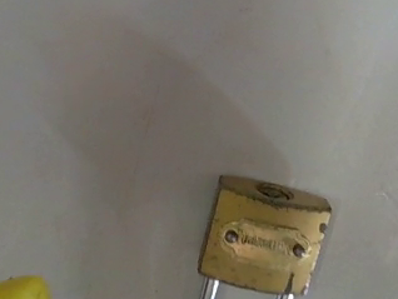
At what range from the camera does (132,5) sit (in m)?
0.121

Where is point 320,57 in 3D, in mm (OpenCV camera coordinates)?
(31, -23, 123)

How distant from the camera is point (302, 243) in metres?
0.125

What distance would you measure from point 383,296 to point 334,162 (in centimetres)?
4.5

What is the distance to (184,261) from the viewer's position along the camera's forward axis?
0.141 m

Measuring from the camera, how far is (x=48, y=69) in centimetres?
12.6

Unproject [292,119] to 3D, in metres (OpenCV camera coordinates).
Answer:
(0.025, -0.008, 0.128)

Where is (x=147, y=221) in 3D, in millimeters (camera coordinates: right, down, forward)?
(-14, 19, 138)

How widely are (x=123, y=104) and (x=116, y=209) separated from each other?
3.0 centimetres

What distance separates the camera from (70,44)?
0.124 meters

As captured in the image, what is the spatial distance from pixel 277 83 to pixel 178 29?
2.9cm

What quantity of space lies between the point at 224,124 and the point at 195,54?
0.020 m

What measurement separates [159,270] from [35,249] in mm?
35

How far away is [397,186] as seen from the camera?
13.3cm

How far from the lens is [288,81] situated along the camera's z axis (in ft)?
0.412

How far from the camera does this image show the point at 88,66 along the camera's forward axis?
126 mm

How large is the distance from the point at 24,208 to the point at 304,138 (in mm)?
78

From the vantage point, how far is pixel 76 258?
0.142 meters
